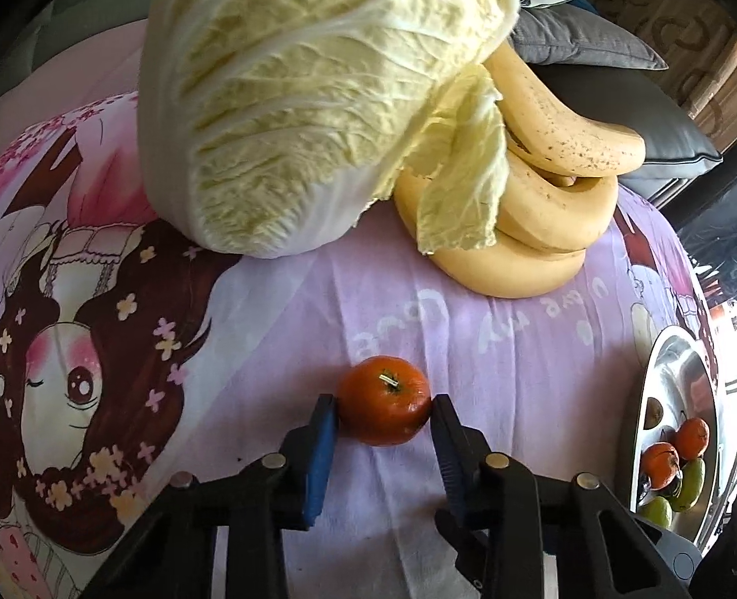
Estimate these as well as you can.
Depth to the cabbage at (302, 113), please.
0.059 meters
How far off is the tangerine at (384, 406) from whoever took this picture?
0.108 meters
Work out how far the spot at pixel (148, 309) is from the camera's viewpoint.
0.125 meters
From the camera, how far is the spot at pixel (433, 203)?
0.088 meters
